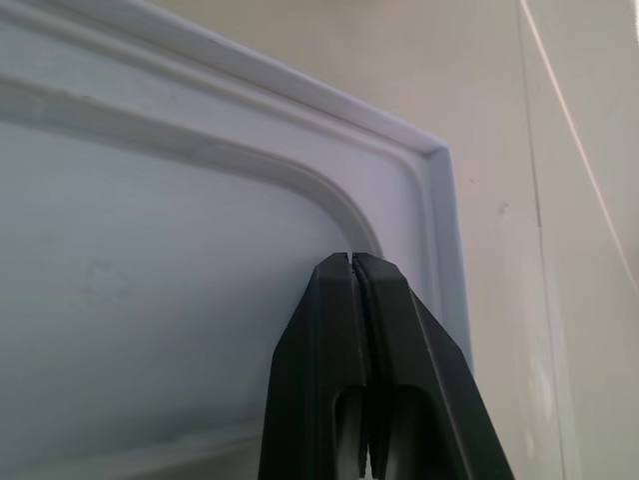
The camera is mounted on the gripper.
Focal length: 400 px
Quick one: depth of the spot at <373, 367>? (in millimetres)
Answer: 62 mm
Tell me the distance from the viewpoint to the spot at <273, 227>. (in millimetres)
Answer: 96 mm
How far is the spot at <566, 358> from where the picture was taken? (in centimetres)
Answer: 21.5 cm
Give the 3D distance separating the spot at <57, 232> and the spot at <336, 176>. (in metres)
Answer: 0.069 m
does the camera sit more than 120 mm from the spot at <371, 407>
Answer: no
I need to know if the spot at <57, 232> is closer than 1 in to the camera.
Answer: no
